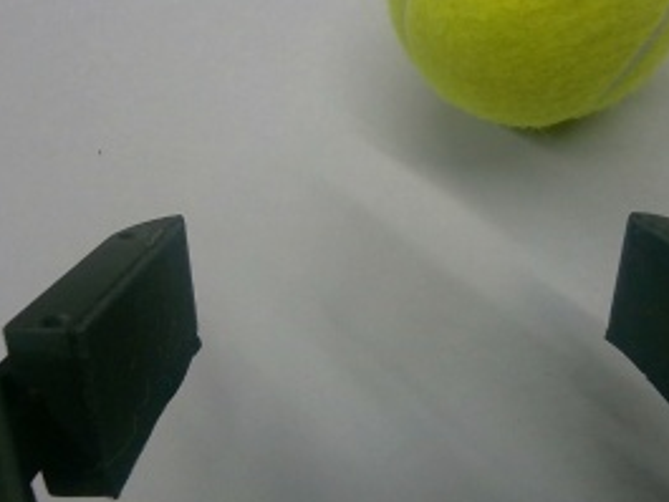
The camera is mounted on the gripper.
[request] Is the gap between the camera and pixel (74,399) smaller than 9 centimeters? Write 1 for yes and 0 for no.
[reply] 1
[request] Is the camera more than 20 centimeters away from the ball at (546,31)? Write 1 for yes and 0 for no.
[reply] 0
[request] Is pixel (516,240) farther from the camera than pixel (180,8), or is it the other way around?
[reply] Pixel (180,8).
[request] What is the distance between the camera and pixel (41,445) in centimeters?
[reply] 7.0 centimeters.
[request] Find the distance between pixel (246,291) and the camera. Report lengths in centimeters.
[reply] 14.4 centimeters.
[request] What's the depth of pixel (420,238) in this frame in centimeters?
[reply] 13.6 centimeters.
